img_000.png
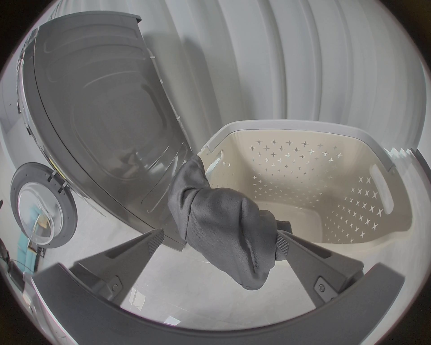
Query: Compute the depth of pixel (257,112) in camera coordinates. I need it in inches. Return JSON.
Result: {"estimate_in": 20.2}
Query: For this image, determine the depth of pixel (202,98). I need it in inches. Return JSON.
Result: {"estimate_in": 20.2}
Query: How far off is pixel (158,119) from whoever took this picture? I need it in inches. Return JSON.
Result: {"estimate_in": 13.1}
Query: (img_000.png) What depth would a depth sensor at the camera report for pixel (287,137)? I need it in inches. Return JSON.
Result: {"estimate_in": 10.1}
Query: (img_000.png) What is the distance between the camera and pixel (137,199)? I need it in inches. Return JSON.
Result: {"estimate_in": 10.0}
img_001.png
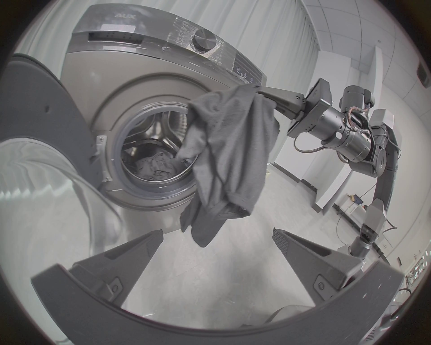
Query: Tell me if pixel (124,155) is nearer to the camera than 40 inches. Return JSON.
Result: {"estimate": true}
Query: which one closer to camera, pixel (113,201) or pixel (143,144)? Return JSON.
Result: {"estimate": "pixel (113,201)"}
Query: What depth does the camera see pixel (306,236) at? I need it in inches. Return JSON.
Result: {"estimate_in": 34.4}
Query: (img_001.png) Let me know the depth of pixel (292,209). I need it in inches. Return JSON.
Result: {"estimate_in": 47.2}
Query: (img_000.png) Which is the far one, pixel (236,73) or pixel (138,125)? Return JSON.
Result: {"estimate": "pixel (236,73)"}
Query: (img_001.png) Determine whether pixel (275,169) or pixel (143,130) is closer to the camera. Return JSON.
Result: {"estimate": "pixel (143,130)"}
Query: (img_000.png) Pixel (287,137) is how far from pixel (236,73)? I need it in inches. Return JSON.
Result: {"estimate_in": 15.7}
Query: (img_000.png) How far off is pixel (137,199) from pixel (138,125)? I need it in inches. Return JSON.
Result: {"estimate_in": 7.6}
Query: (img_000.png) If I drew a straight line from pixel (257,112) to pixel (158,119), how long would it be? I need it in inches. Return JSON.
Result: {"estimate_in": 17.4}
